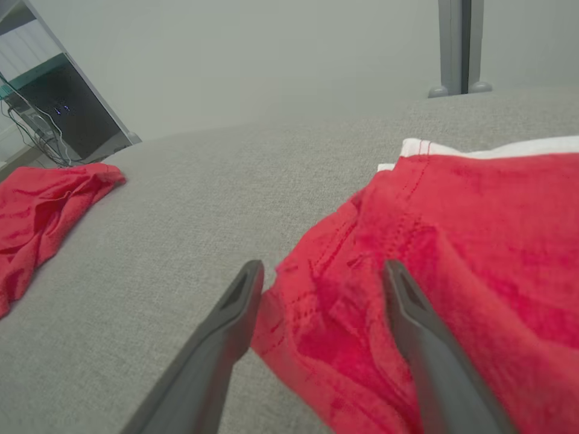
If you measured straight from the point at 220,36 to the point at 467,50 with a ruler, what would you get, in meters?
0.498 m
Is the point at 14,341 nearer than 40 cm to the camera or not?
yes
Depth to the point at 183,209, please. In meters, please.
0.271 m
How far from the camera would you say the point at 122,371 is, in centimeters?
16.7 cm
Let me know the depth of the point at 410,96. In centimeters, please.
58.7 cm
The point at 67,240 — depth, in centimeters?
32.0 cm
